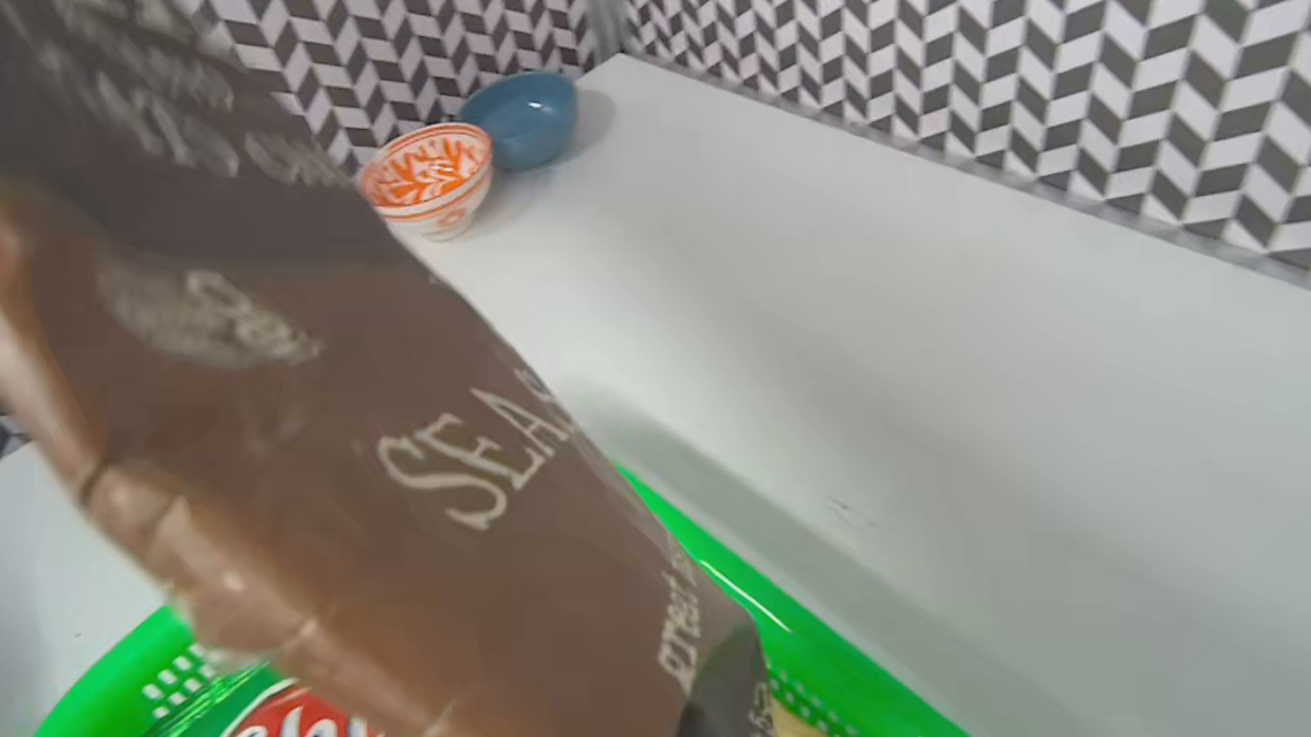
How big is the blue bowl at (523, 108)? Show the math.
Real span: about 8.9 cm
Edges: (493, 141), (572, 83)
Span in the image = sqrt((572 - 493)^2 + (141 - 83)^2) = 98 px
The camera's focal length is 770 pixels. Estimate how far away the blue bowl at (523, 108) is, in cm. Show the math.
Depth = focal length * real span / span in the image = 770 * 8.9 / 98 = 69.9 cm
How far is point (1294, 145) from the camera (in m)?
0.424
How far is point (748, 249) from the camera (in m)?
0.571
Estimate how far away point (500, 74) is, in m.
0.809
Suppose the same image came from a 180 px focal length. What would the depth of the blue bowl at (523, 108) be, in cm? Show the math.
Depth = focal length * real span / span in the image = 180 * 8.9 / 98 = 16.3 cm
